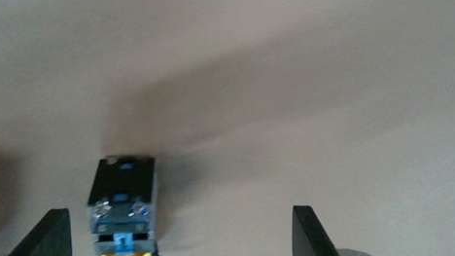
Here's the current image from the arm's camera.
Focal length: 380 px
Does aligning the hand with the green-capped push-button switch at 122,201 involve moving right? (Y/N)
N

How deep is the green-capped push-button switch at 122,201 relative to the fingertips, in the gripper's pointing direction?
9 millimeters along the approach axis.

